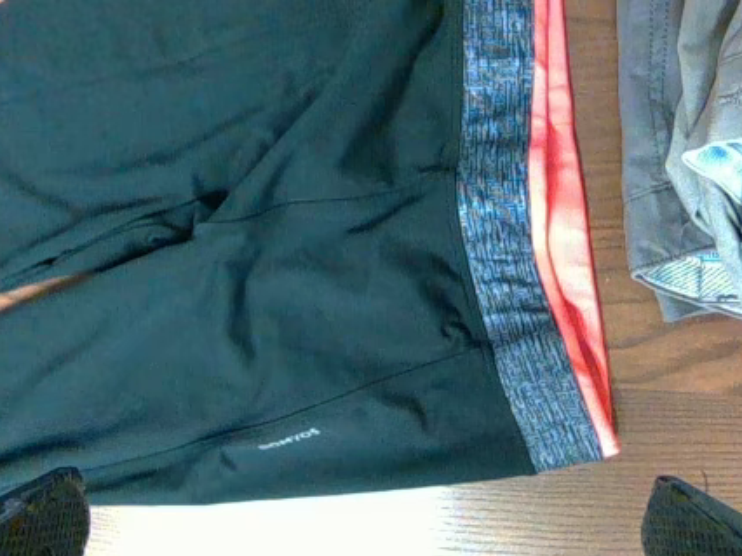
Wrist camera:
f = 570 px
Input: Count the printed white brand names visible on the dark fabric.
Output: Just one
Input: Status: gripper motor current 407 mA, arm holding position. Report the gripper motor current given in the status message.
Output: 407 mA
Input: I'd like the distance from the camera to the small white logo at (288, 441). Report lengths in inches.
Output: 13.9
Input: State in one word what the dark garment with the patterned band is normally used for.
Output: Clothing
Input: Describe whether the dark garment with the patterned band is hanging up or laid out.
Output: It is laid out fairly flat on a wooden surface.
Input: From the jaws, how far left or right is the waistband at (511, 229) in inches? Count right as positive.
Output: 3.1
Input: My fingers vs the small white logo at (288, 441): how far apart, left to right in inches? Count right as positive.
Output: -2.0
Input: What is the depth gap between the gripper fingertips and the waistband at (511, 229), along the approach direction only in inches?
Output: 9.3
